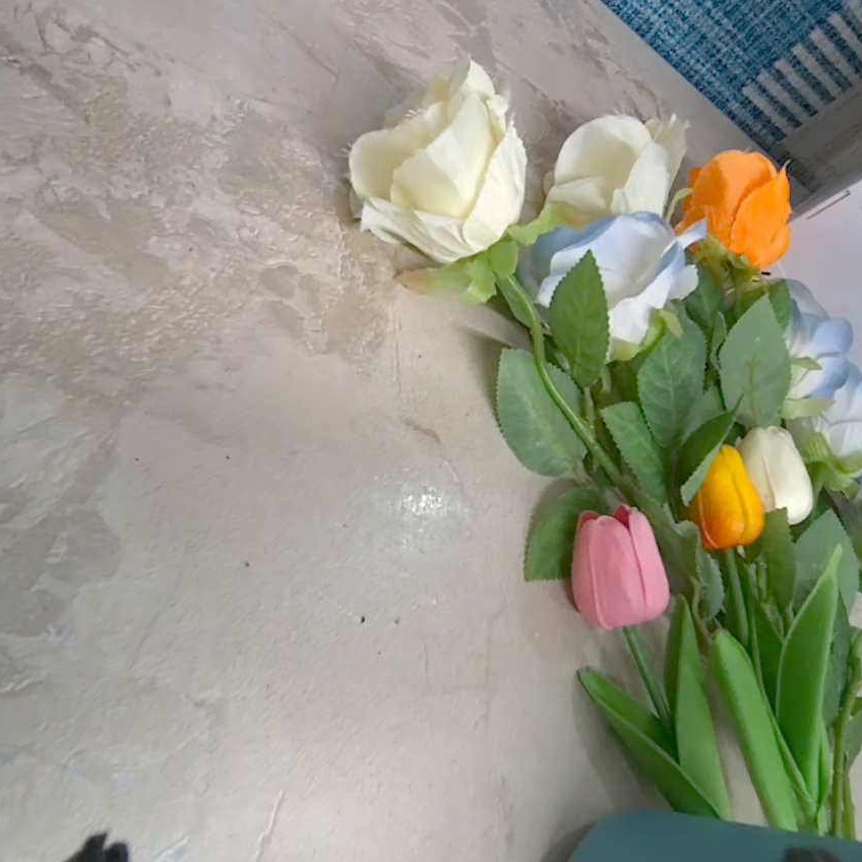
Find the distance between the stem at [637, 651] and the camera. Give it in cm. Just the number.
27.1
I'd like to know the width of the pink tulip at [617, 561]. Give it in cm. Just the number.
3.4
